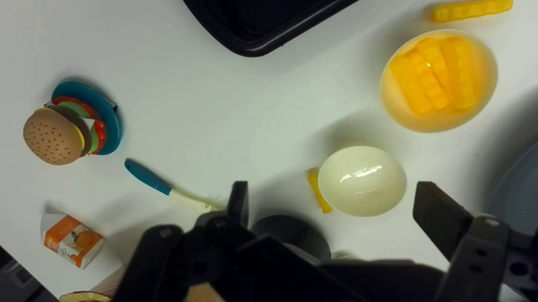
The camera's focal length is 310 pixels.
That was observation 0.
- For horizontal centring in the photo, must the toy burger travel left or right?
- right
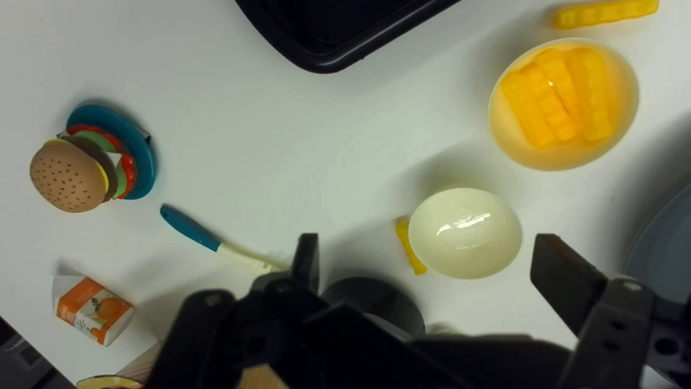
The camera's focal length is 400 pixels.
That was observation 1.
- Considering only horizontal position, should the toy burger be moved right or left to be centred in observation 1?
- right
